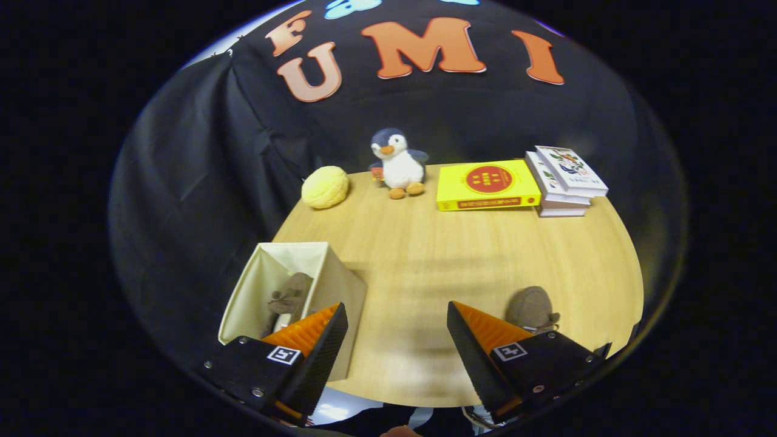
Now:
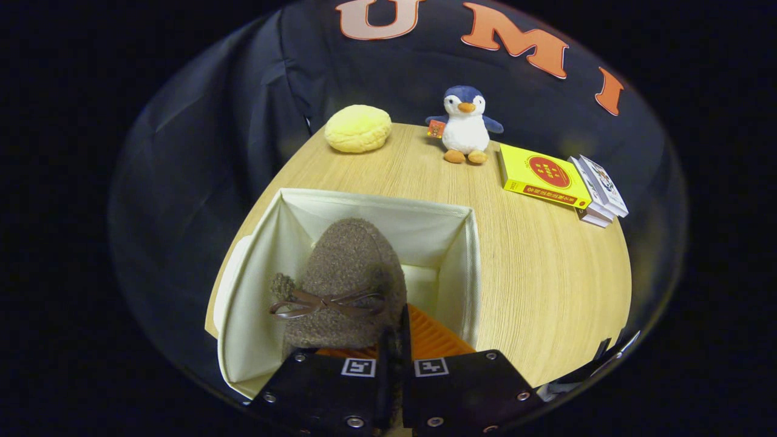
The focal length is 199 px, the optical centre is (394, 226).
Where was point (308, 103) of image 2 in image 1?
[297, 165]
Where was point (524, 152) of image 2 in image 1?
[465, 167]
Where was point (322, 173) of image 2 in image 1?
[304, 227]
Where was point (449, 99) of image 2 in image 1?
[373, 147]
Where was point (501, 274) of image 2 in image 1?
[422, 287]
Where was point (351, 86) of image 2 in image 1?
[327, 144]
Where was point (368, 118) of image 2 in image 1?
[325, 180]
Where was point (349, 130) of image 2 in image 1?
[314, 192]
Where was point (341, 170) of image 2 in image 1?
[317, 223]
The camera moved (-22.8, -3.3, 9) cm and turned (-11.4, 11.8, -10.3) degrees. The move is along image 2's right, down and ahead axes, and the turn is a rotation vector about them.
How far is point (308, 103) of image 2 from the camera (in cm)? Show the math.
In image 1: (297, 165)
Lens distortion: too large to triangulate
Depth by eye ≈ 66.3 cm
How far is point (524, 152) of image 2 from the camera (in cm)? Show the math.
In image 1: (465, 167)
Lens distortion: too large to triangulate
Depth by eye ≈ 44.0 cm
